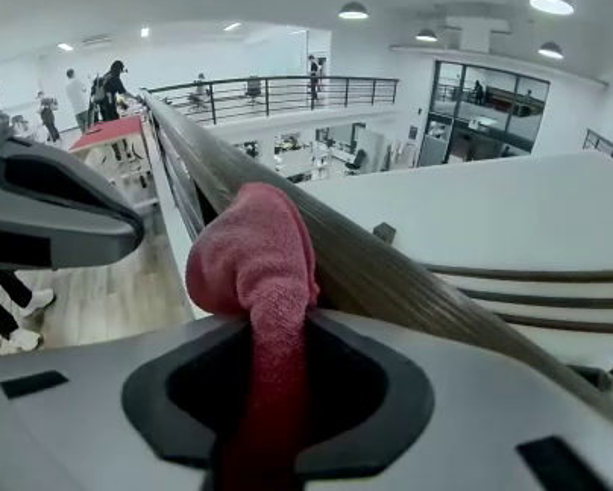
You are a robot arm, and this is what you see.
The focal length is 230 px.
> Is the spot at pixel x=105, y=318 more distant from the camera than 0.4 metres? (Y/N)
Y
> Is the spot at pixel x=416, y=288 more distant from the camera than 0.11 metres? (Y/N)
Y
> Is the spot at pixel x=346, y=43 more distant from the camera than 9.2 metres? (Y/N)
N
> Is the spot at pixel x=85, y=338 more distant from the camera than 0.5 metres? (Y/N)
Y
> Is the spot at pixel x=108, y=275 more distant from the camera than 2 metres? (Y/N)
N
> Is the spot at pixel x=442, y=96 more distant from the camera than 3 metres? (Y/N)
Y
